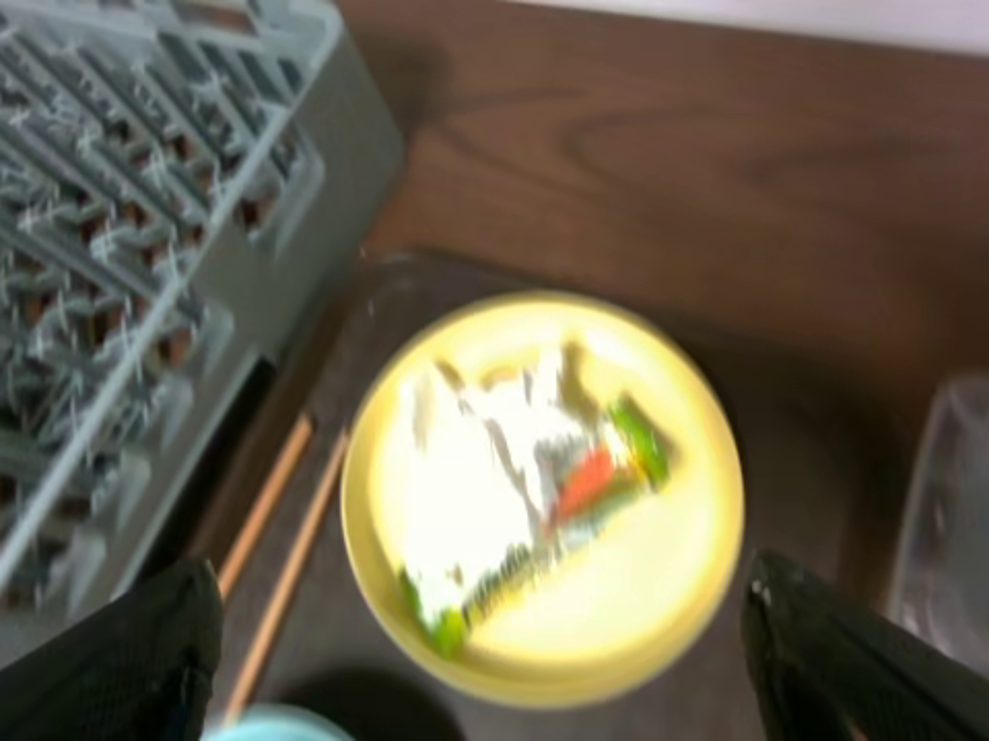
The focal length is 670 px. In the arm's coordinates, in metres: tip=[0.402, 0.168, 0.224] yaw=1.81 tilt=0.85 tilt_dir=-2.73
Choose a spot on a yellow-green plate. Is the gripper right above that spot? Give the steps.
Yellow-green plate: pixel (571, 645)
Going straight down, the gripper lands at: (568, 641)
Gap right in the image ≈ 0.002 m
Gap up in the image ≈ -0.001 m
Image right, in the arm's axes = (cos(yaw), sin(yaw)) = (cos(1.81), sin(1.81)) = (-0.237, 0.972)
Image up, in the arm's axes = (-sin(yaw), cos(yaw)) = (-0.972, -0.237)
Move = gap right · image right + gap up · image up = 0.002 · (-0.237, 0.972) + (-0.001) · (-0.972, -0.237) = (0.000, 0.002) m
New position = tip + move = (0.402, 0.168) + (0.000, 0.002) = (0.402, 0.170) m
Distance to move = √(0.000² + 0.002²) = 0.002 m
Lined up (within 0.02 m)? 0.002 < 0.02, so yes
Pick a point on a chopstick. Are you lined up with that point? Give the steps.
Chopstick: pixel (289, 579)
Going straight down, the gripper lands at: (568, 641)
Gap right in the image ≈ -0.136 m
Gap up in the image ≈ 0.029 m
Image right, in the arm's axes = (cos(yaw), sin(yaw)) = (cos(1.81), sin(1.81)) = (-0.237, 0.972)
Image up, in the arm's axes = (-sin(yaw), cos(yaw)) = (-0.972, -0.237)
Move = gap right · image right + gap up · image up = -0.136 · (-0.237, 0.972) + 0.029 · (-0.972, -0.237) = (0.004, -0.139) m
New position = tip + move = (0.402, 0.168) + (0.004, -0.139) = (0.406, 0.029) m
Distance to move = √(0.004² + (-0.139)²) = 0.139 m
Lined up (within 0.02 m)? 0.139 ≥ 0.02, so no
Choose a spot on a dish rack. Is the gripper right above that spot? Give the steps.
Dish rack: pixel (110, 163)
Going straight down, the gripper lands at: (568, 641)
Gap right in the image ≈ -0.274 m
Gap up in the image ≈ 0.283 m
Image right, in the arm's axes = (cos(yaw), sin(yaw)) = (cos(1.81), sin(1.81)) = (-0.237, 0.972)
Image up, in the arm's axes = (-sin(yaw), cos(yaw)) = (-0.972, -0.237)
Move = gap right · image right + gap up · image up = -0.274 · (-0.237, 0.972) + 0.283 · (-0.972, -0.237) = (-0.210, -0.333) m
New position = tip + move = (0.402, 0.168) + (-0.210, -0.333) = (0.192, -0.165) m
Distance to move = √((-0.210)² + (-0.333)²) = 0.394 m
Lined up (within 0.02 m)? 0.394 ≥ 0.02, so no
